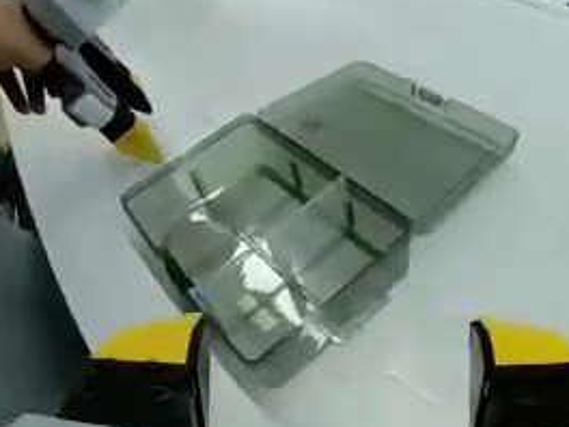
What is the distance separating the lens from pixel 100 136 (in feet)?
1.45

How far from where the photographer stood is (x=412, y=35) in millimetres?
448

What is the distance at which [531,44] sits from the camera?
0.40 meters

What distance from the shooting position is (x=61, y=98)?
1.007 feet

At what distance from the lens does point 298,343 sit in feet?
0.76

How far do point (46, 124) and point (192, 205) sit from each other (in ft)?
0.89

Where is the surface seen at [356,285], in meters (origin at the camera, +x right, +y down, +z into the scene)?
(0.037, 0.038, 0.232)

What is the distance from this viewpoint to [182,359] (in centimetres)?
9.1

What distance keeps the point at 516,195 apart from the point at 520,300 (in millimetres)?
85

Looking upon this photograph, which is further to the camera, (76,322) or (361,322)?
(76,322)

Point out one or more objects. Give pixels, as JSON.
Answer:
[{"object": "divider", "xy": [285, 214]}]

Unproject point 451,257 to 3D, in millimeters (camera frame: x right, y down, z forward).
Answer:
(105, 31, 275)

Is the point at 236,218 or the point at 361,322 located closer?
the point at 361,322

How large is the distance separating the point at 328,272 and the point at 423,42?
0.936 feet

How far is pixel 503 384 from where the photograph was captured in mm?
82

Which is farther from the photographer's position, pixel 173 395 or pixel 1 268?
pixel 1 268

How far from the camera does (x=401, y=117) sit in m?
0.34

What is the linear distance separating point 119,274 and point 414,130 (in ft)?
0.80
